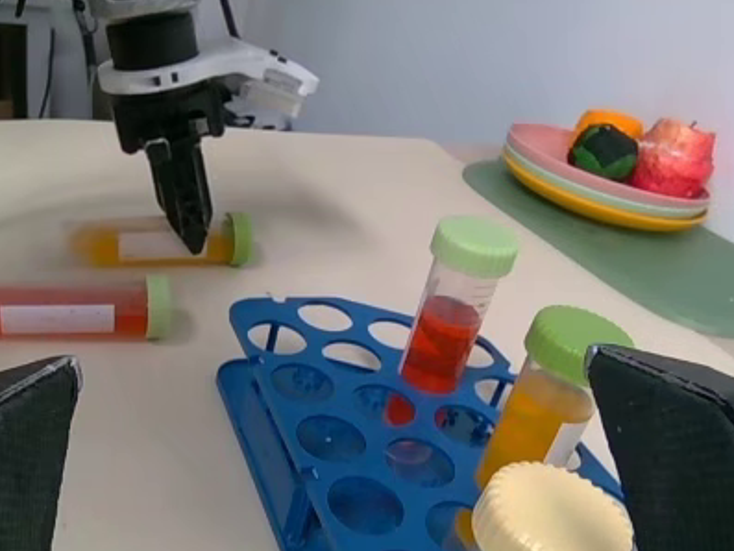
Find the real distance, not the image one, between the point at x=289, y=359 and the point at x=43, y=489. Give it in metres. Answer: around 0.242 metres
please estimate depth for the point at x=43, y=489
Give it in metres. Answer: around 0.079 metres
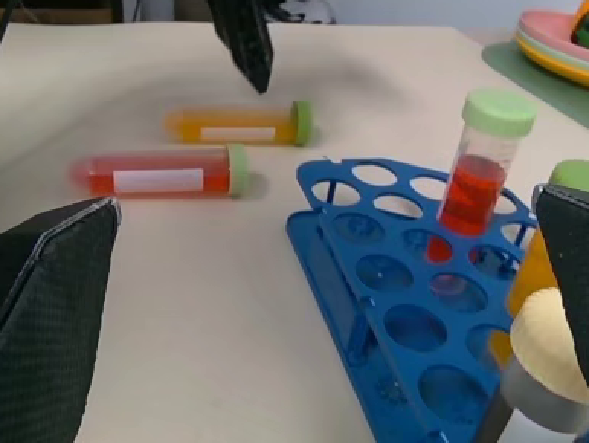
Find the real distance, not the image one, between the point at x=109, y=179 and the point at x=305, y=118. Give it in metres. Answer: around 0.161 metres
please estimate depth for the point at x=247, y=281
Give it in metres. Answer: around 0.340 metres
